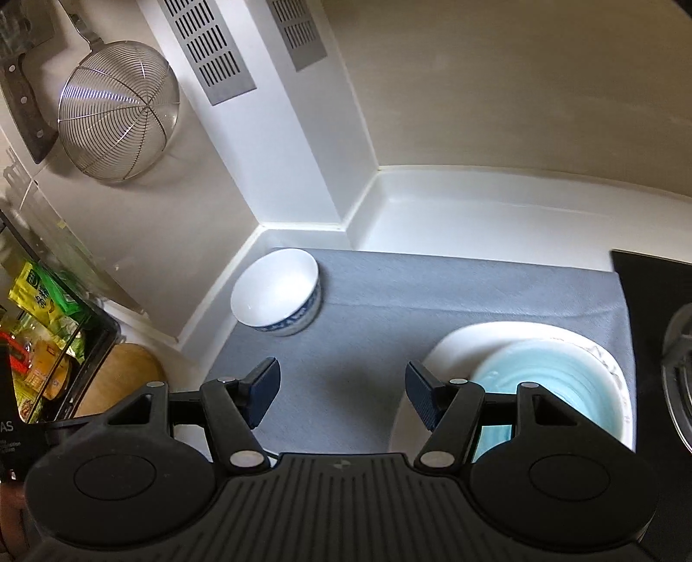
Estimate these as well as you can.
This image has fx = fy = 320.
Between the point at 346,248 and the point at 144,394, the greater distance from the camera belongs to the point at 346,248.
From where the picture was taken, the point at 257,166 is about 39.8 cm away.
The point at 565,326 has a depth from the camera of 28.1 cm.
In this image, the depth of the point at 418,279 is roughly 38.3 cm.
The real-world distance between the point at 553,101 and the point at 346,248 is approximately 35.6 cm.
